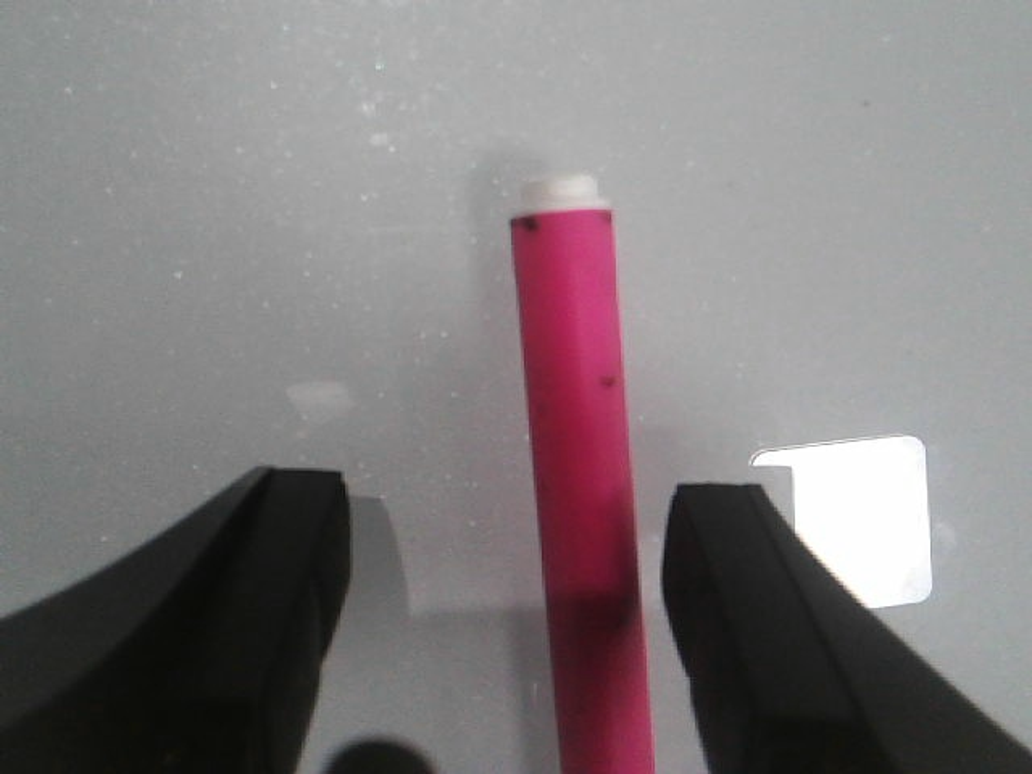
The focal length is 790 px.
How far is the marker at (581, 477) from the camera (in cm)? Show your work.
Actual size ≈ 1.4 cm
Edges: (535, 481), (632, 473)
Apparent size = √((632 - 535)² + (481 - 473)²) = 97 px
Distance = focal length × actual size / apparent size = 790 × 1.4 / 97 = 11.4 cm
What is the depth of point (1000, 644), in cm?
13.5
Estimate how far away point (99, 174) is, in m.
0.124
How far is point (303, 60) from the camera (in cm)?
12.3
